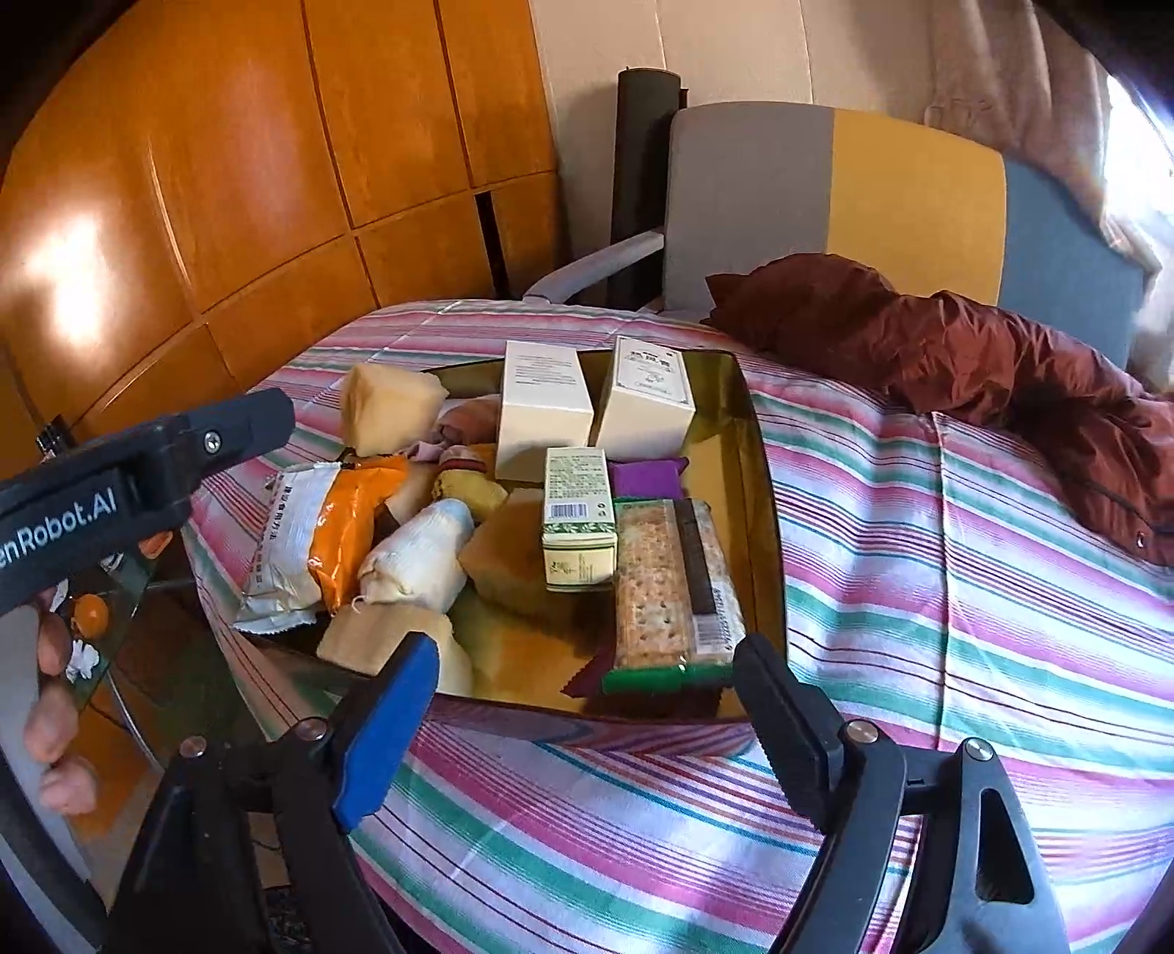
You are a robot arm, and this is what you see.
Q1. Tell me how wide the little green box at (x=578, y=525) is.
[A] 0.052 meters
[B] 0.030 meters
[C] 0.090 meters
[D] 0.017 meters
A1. B

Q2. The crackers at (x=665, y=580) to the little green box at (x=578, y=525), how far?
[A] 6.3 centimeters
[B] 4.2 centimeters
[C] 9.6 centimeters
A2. B

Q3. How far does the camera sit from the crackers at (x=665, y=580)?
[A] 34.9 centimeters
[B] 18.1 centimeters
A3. B

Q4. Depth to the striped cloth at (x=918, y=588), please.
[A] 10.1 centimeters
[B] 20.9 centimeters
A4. B

